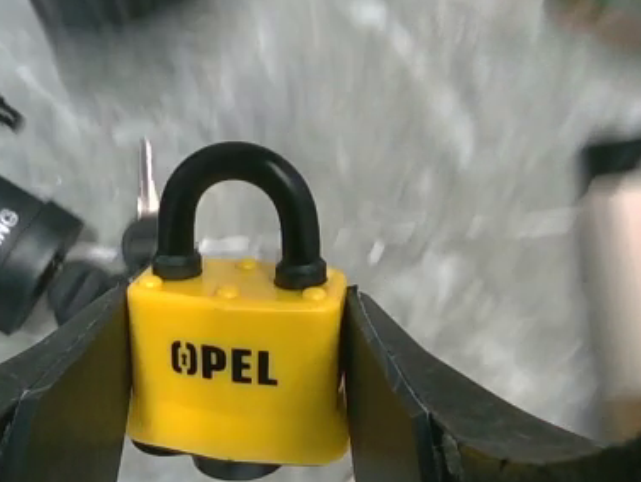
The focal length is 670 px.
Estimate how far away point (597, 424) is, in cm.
35.3
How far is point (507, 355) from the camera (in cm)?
34.4
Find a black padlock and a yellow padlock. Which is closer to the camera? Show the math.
Black padlock: pixel (0, 241), depth ≈ 26.9 cm
Yellow padlock: pixel (235, 338), depth ≈ 12.8 cm
Depths: 12.8 < 26.9
Answer: yellow padlock
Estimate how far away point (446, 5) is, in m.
0.348
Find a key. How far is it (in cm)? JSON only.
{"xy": [140, 235], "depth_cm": 30.1}
